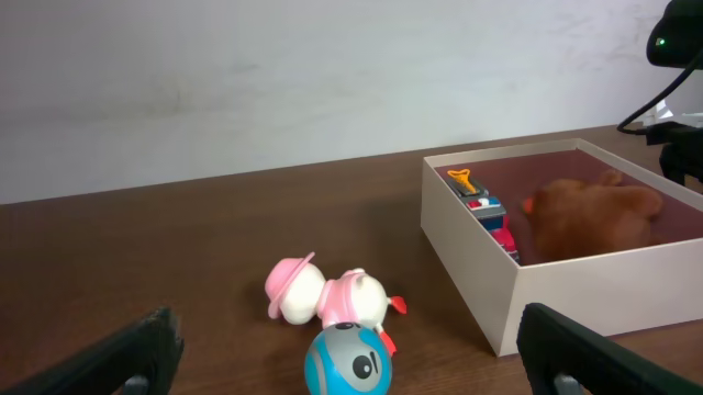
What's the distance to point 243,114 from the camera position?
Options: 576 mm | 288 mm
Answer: 576 mm
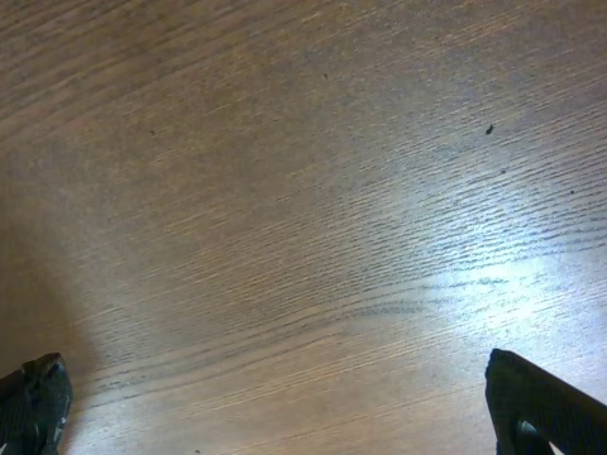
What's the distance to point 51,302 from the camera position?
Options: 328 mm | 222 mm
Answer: 222 mm
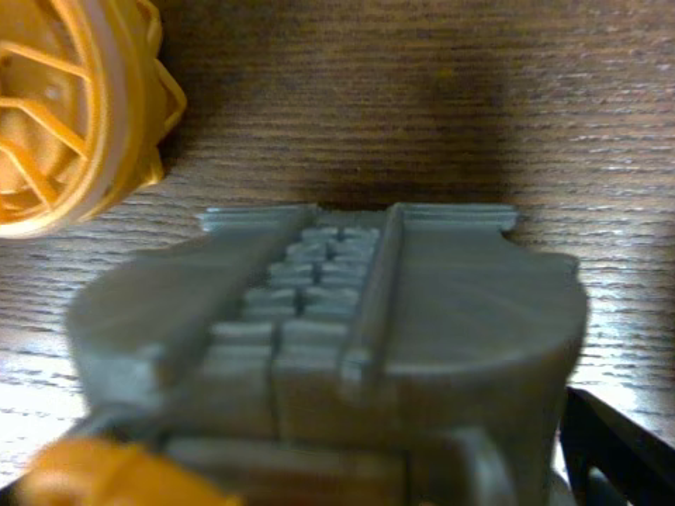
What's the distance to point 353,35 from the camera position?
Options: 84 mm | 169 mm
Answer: 84 mm
